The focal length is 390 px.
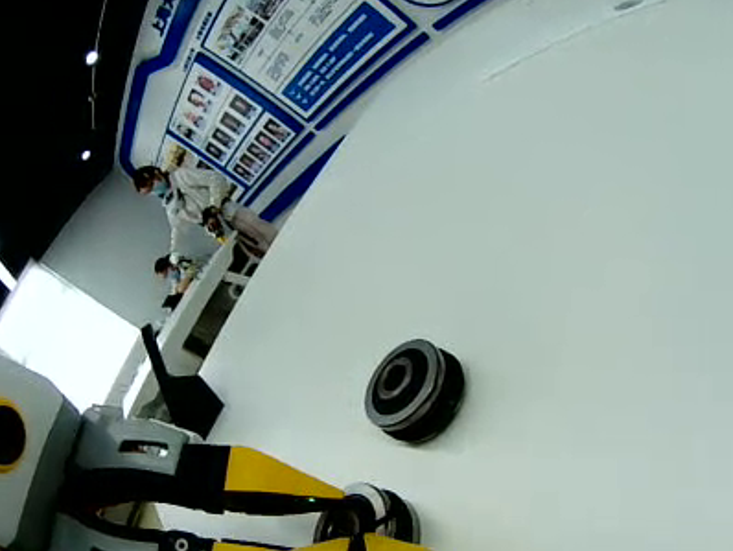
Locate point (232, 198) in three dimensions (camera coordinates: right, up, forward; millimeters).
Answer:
(-1316, 816, 3713)

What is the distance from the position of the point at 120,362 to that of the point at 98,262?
1099 millimetres

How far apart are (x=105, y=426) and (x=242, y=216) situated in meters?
2.169

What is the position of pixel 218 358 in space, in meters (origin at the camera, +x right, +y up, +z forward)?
(-0.215, -0.114, 0.526)

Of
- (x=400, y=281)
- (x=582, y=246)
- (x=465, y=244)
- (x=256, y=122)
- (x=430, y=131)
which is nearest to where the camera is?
(x=582, y=246)

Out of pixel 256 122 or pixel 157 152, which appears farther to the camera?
pixel 157 152

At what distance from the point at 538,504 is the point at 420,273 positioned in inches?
6.32

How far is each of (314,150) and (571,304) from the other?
9.892 feet

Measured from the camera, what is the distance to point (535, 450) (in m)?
0.109

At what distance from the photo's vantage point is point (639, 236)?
128 millimetres

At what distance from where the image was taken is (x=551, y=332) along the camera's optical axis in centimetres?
13.6

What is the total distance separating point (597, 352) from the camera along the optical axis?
11.4 cm

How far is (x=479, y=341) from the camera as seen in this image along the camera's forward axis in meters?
0.162

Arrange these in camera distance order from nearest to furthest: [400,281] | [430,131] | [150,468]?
[150,468] → [400,281] → [430,131]

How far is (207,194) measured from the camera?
217.1 cm

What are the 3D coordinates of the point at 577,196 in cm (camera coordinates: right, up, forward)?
(10.4, 4.4, 17.2)

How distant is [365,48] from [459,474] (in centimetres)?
246.5

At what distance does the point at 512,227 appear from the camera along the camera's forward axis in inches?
7.76

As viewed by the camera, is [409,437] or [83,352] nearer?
[409,437]

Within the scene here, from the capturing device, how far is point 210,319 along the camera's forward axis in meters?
2.278

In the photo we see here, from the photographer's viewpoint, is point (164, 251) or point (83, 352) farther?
point (164, 251)

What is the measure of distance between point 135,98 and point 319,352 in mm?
3730

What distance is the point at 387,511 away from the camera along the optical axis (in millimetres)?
117
